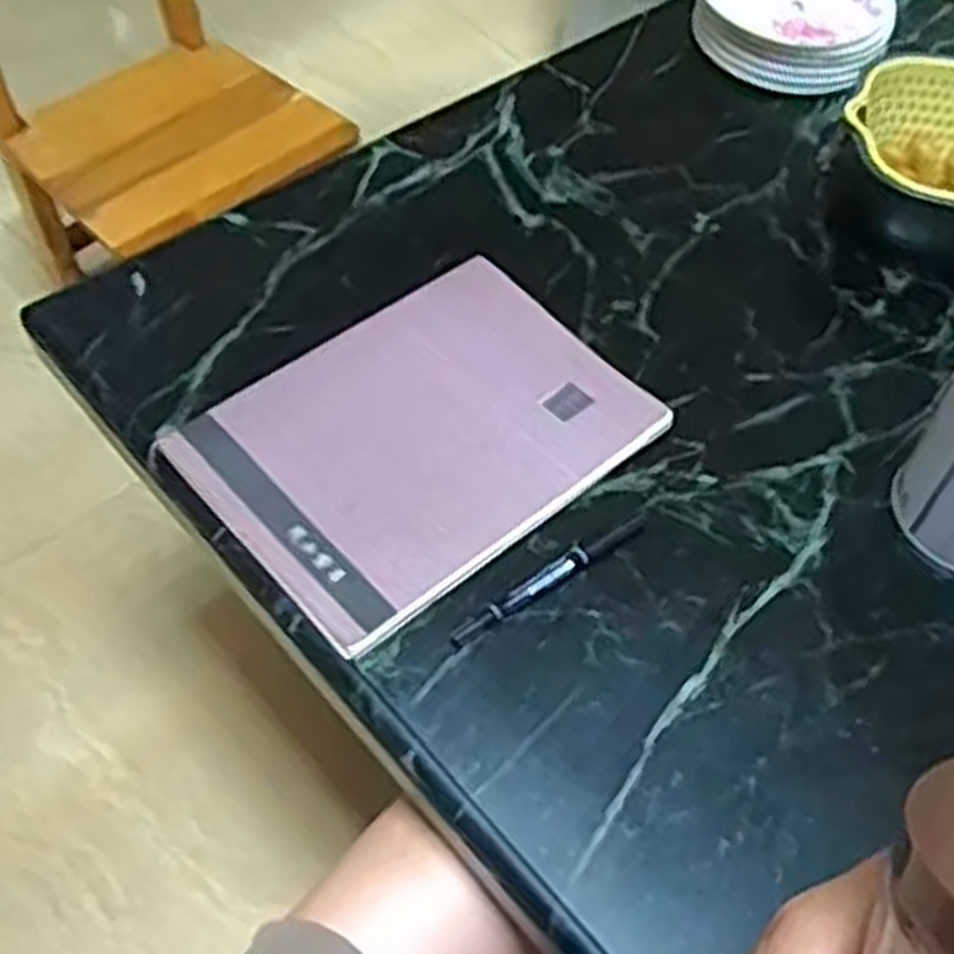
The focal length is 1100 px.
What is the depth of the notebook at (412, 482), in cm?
67.1
